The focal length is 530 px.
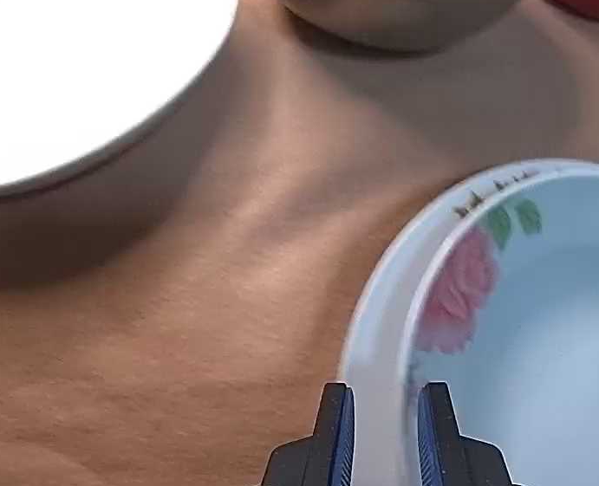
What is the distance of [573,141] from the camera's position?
226 millimetres

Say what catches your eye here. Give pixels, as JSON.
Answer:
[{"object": "white plate", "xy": [374, 292]}]

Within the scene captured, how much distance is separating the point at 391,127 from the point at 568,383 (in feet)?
0.407

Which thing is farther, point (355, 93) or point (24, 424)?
point (355, 93)

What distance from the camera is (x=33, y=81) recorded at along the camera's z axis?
0.701 ft

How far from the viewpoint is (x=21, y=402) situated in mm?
163

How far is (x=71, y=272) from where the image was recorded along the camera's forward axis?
0.599ft

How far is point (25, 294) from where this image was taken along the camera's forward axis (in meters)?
0.178

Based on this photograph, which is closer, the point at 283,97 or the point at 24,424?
the point at 24,424

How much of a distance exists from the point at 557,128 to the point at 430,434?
188 mm

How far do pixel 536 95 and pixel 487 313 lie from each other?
13.8 cm

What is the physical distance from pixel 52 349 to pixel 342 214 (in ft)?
0.387

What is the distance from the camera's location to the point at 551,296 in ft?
0.537

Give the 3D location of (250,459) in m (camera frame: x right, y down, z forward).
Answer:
(-0.017, 0.069, 0.162)

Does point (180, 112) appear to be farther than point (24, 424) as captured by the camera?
Yes

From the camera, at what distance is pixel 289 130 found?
21.2 cm

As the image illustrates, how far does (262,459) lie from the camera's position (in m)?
0.162

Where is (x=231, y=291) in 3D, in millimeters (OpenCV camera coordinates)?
(-24, 17, 185)
